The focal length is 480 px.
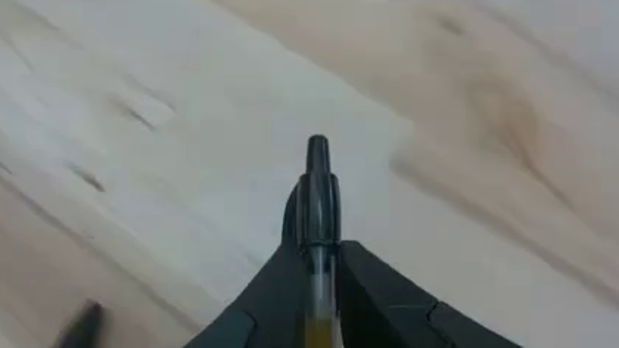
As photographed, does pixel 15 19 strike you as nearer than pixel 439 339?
No

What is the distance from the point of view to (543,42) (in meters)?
0.197

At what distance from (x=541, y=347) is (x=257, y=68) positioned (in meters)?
0.132

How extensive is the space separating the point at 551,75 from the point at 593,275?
3.01 inches

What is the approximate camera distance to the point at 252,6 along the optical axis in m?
0.190

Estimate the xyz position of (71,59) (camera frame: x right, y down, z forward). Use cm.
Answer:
(-8.9, -4.3, 17.2)

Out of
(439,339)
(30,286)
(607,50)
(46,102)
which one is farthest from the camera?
(607,50)

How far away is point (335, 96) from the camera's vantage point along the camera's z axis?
17.7 cm

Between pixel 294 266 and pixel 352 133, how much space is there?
0.293 feet

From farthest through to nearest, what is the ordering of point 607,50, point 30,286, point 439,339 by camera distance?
point 607,50 > point 30,286 > point 439,339

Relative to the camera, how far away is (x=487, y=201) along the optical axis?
0.548 ft

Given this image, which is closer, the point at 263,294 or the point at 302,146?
the point at 263,294

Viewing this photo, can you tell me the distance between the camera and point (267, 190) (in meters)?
0.160

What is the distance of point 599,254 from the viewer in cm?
16.4

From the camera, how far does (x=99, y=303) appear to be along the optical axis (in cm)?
14.0

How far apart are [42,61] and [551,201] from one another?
189 millimetres

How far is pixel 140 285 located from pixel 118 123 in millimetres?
58

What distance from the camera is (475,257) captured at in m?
0.159

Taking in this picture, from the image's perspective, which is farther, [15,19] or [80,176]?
[15,19]

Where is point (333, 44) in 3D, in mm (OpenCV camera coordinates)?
(9, -50, 186)

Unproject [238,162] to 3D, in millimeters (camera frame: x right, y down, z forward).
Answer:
(-25, -4, 163)

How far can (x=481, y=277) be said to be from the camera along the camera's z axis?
156 millimetres

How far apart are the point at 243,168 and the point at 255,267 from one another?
0.034 meters
